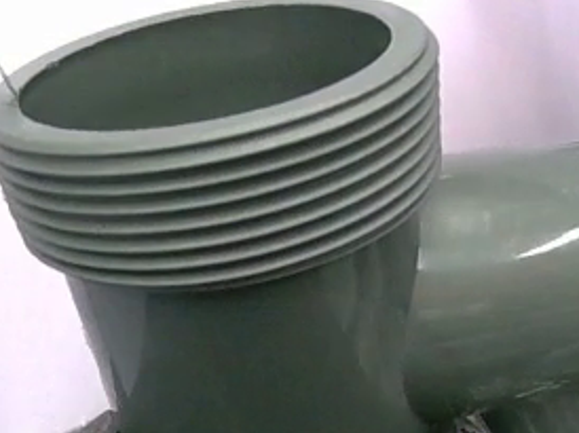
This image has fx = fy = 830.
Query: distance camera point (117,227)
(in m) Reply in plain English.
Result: The camera is separated from point (117,227) by 0.088 m.
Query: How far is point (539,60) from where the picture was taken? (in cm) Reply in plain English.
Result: Point (539,60) is at a depth of 84.2 cm.
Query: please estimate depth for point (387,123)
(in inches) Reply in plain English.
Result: The range from the camera to point (387,123) is 3.6 in.
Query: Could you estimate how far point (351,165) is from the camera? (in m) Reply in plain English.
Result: Seen from the camera, point (351,165) lies at a depth of 0.089 m.
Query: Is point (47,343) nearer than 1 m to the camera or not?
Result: Yep.
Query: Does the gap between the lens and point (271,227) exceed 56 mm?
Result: Yep.
